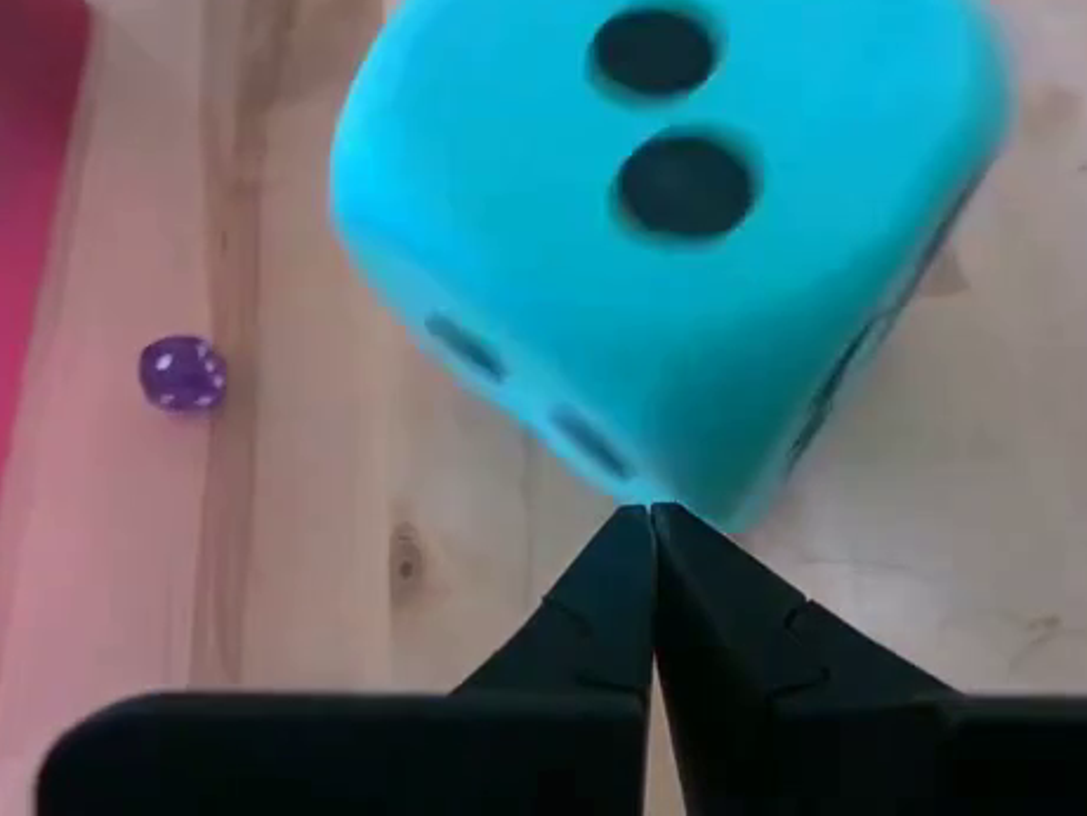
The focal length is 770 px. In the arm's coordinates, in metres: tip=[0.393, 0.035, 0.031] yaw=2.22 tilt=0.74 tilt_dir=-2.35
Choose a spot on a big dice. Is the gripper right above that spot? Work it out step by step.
Big dice: pixel (666, 152)
Where the gripper would land: (665, 580)
Offset right in the picture ≈ 0.005 m
Offset up in the picture ≈ 0.039 m
Picture right, in the arm's axes = (cos(yaw), sin(yaw)) = (cos(2.22), sin(2.22)) = (-0.605, 0.797)
Picture up, in the arm's axes = (-sin(yaw), cos(yaw)) = (-0.797, -0.605)
Move = offset right × picture right + offset up × picture up = 0.005 × (-0.605, 0.797) + 0.039 × (-0.797, -0.605) = (-0.034, -0.020) m
Target = tip + move = (0.393, 0.035) + (-0.034, -0.020) = (0.359, 0.015) m
Length of the move = √((-0.034)² + (-0.020)²) = 0.039 m
Lined up (within 0.02 m)? 0.039 ≥ 0.02, so no
